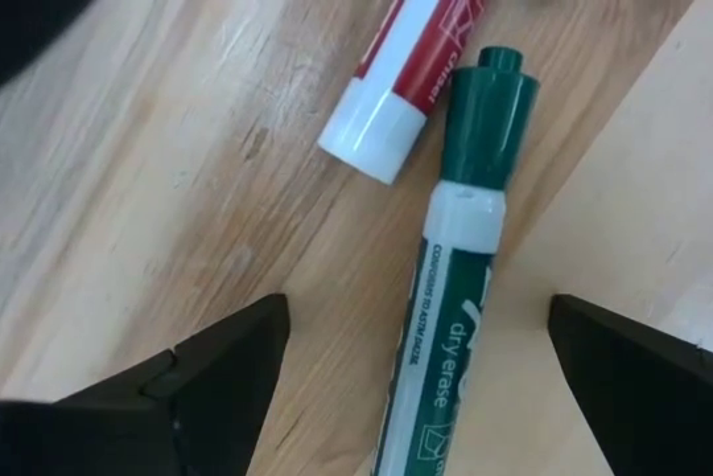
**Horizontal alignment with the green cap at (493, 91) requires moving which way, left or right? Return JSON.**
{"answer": "right"}

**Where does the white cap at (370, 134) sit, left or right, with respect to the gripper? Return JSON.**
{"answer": "left"}

